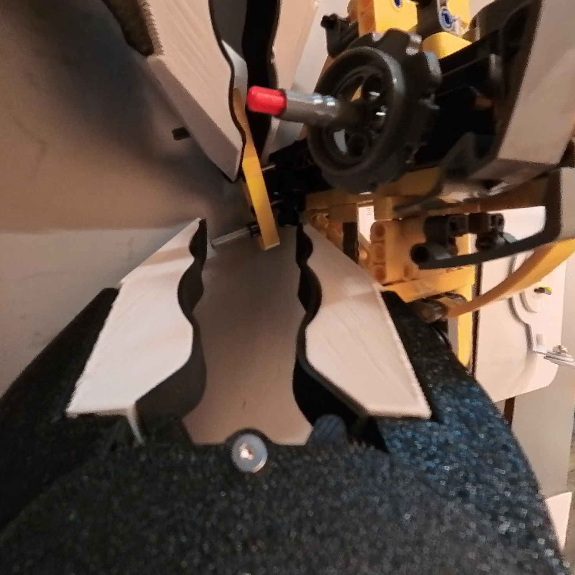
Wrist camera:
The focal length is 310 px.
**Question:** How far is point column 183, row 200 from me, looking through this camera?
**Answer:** around 14.3 cm

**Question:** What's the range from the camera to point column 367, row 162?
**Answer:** around 7.6 cm

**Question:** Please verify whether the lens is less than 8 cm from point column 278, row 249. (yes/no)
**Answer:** no

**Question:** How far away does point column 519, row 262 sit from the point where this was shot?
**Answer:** around 31.3 cm

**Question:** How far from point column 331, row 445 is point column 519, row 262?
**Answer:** around 33.1 cm

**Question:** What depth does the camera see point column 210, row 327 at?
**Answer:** around 16.0 cm

